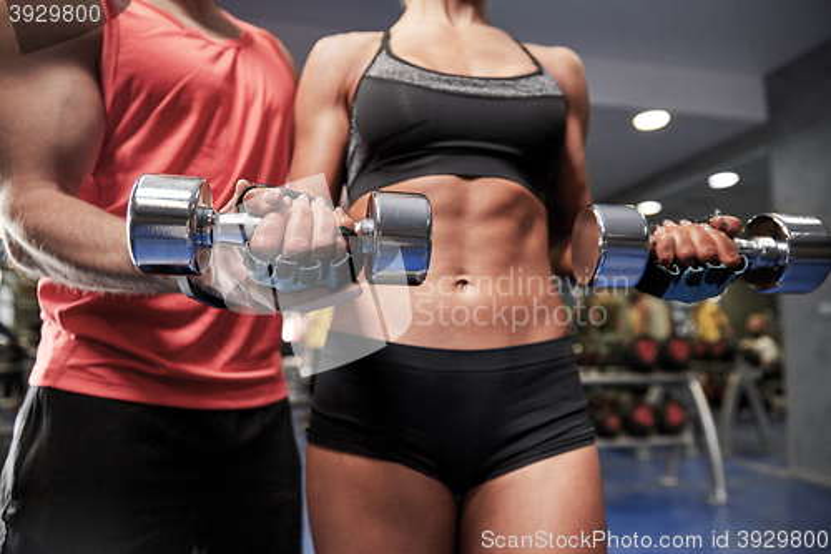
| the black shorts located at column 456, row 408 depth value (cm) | 91.7 |
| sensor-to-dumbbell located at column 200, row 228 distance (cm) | 58.5 |
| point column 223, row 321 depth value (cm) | 97.9 |
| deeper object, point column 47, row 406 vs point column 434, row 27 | point column 434, row 27 |
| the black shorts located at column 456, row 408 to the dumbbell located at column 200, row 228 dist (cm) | 46.1 |
